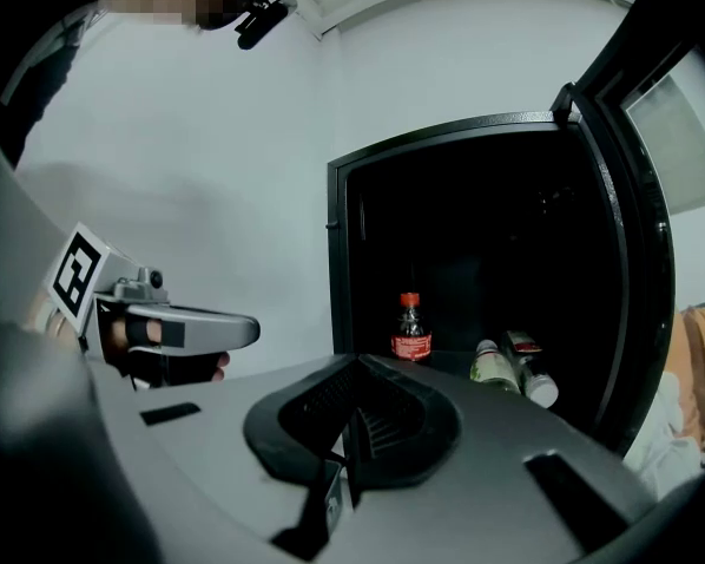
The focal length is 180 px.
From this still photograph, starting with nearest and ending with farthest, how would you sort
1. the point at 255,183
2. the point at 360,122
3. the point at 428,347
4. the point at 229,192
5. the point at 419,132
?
the point at 419,132
the point at 428,347
the point at 229,192
the point at 255,183
the point at 360,122

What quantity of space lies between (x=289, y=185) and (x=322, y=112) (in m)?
0.461

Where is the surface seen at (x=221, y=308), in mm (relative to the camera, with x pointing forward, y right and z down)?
(401, -337, 72)

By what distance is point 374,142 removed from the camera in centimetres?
53.6

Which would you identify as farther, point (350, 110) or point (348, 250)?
point (350, 110)

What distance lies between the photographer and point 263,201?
1.653ft

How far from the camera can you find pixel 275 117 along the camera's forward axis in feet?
1.644

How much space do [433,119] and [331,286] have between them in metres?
0.667

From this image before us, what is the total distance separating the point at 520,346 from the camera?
8.48 inches

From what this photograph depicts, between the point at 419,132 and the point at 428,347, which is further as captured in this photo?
the point at 428,347

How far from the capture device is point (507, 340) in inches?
10.50

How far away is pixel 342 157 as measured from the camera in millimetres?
236

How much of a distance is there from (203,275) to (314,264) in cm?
36.5

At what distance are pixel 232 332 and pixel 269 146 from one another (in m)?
0.669

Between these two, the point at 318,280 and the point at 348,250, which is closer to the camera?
the point at 348,250

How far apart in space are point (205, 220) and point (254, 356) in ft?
1.294

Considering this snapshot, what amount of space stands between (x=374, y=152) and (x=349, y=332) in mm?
250

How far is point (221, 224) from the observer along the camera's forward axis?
398mm

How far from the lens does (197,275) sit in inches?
13.91

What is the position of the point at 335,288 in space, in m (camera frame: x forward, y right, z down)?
(0.249, -0.024, 0.009)

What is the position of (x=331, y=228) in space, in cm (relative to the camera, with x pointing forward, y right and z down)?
(24.8, -3.0, -7.7)

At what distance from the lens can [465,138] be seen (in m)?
0.148

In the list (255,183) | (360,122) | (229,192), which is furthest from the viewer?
(360,122)
